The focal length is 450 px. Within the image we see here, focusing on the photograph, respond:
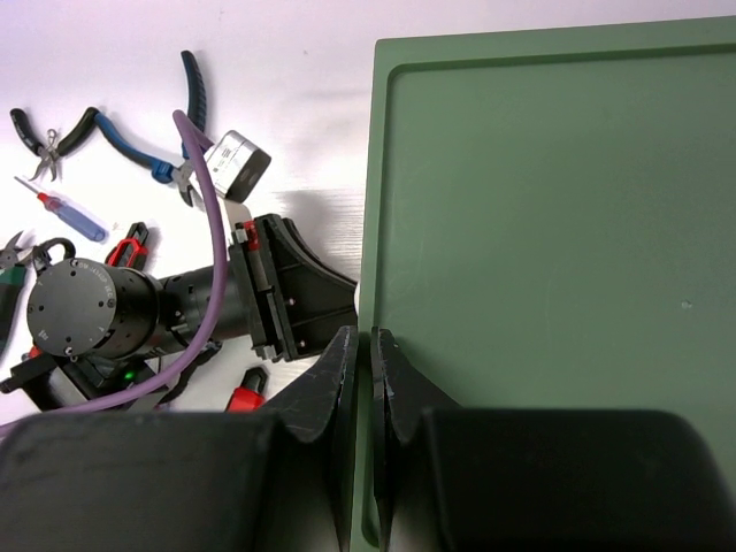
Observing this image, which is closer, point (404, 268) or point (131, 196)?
point (404, 268)

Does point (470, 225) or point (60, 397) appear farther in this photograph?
point (60, 397)

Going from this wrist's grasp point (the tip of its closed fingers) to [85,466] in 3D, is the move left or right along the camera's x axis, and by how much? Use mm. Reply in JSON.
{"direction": "left", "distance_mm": 19}

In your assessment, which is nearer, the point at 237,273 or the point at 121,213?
the point at 237,273

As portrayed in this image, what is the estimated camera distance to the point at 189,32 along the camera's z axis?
44.2 centimetres

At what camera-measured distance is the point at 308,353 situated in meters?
0.307

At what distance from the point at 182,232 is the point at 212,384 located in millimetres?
141

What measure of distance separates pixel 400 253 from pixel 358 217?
0.232 metres

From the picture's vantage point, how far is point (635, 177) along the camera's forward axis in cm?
14.7

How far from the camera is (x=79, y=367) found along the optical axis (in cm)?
27.4

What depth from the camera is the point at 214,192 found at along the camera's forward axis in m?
0.290

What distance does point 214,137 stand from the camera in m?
0.422

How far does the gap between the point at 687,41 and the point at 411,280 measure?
11.7 cm

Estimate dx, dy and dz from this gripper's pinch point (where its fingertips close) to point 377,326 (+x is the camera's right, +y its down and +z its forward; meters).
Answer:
(0.005, -0.003, 0.007)

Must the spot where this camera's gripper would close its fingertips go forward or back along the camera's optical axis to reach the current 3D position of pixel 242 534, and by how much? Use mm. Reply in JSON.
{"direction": "back", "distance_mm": 115}

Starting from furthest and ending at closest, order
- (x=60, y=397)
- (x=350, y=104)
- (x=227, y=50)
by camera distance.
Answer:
1. (x=227, y=50)
2. (x=350, y=104)
3. (x=60, y=397)

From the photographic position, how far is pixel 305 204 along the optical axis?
1.296ft

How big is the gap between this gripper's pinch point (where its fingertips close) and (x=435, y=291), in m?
0.029

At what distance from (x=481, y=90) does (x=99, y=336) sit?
22.8 cm

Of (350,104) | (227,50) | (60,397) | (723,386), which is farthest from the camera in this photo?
(227,50)

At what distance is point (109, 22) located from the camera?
46.3cm

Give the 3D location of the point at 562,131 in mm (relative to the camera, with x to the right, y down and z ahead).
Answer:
(67, -48, 151)

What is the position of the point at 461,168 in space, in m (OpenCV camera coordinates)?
(0.033, -0.036, 0.154)

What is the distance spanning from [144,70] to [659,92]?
45.9 cm

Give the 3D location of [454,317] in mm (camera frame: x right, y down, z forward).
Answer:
(31, 15, 152)

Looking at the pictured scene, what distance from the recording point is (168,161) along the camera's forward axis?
0.429 m

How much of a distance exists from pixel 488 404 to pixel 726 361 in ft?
0.242
